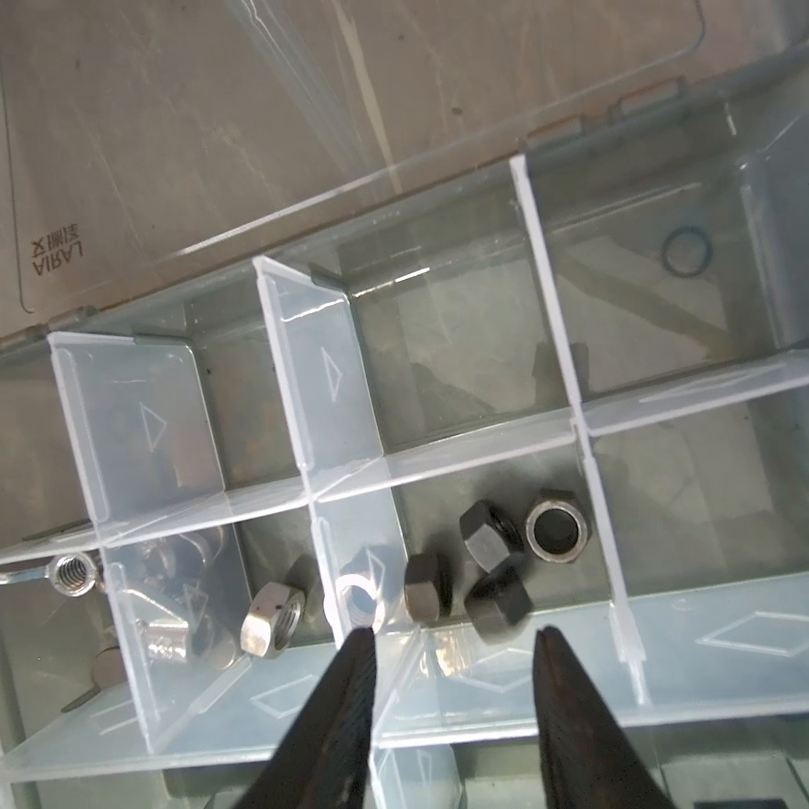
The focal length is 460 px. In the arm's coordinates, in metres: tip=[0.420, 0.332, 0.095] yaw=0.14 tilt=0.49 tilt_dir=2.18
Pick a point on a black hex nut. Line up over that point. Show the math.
Black hex nut: pixel (497, 602)
Going straight down, the gripper lands at: (488, 554)
Error right in the picture ≈ 0.003 m
Error up in the picture ≈ -0.015 m
Picture right, in the arm's axes = (cos(yaw), sin(yaw)) = (cos(0.14), sin(0.14)) = (0.990, 0.140)
Picture up, in the arm's axes = (-sin(yaw), cos(yaw)) = (-0.140, 0.990)
Move = error right × picture right + error up × picture up = 0.003 × (0.990, 0.140) + (-0.015) × (-0.140, 0.990) = (0.005, -0.014) m
New position = tip + move = (0.420, 0.332) + (0.005, -0.014) = (0.425, 0.318) m
Length of the move = √(0.005² + (-0.014)²) = 0.015 m
Lined up before the move (within 0.02 m)? 0.015 < 0.02, so yes
